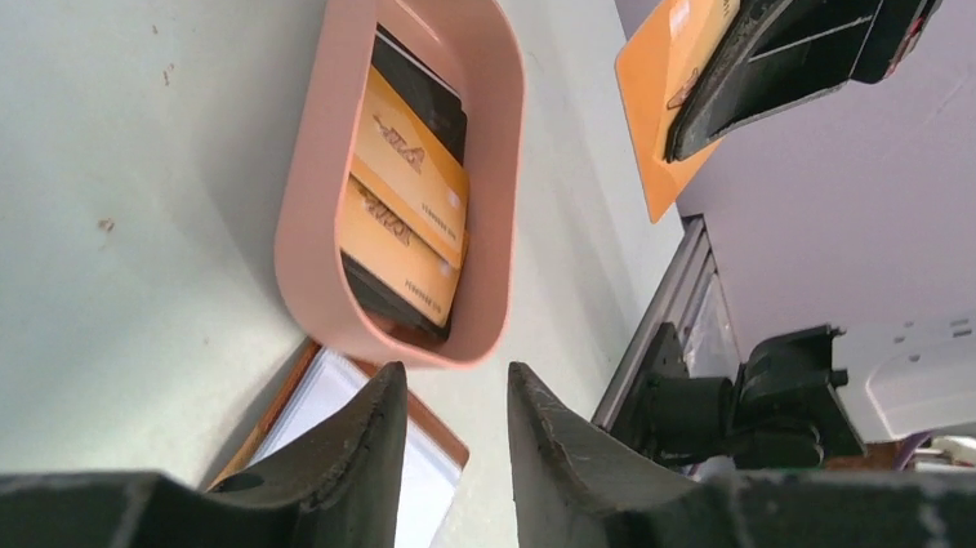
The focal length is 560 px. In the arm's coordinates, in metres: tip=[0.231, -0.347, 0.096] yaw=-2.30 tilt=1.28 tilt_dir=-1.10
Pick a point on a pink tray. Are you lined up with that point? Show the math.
Pink tray: pixel (453, 29)
Spot straight below the gripper: (280, 391)
Offset right in the image: about 0.072 m
Offset up in the image: about 0.188 m
Image right, in the arm's axes = (cos(yaw), sin(yaw)) = (cos(-2.30), sin(-2.30)) = (-0.666, -0.746)
Image up, in the arm's axes = (-sin(yaw), cos(yaw)) = (0.746, -0.666)
Move = offset right * image right + offset up * image up = 0.072 * (-0.666, -0.746) + 0.188 * (0.746, -0.666) = (0.092, -0.179) m
Goal = tip + move = (0.231, -0.347) + (0.092, -0.179) = (0.323, -0.526) m
Length of the move = sqrt(0.092^2 + (-0.179)^2) = 0.201 m
Lined up (within 0.02 m)? 0.201 >= 0.02, so no
